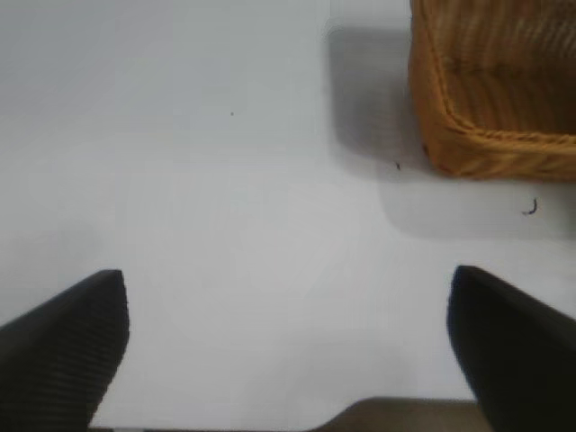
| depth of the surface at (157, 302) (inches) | 14 |
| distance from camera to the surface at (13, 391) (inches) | 3 |
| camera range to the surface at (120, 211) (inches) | 16 |
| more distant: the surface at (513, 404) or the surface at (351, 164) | surface at (351, 164) |
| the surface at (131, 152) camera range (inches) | 17 |
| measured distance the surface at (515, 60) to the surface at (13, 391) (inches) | 21 |
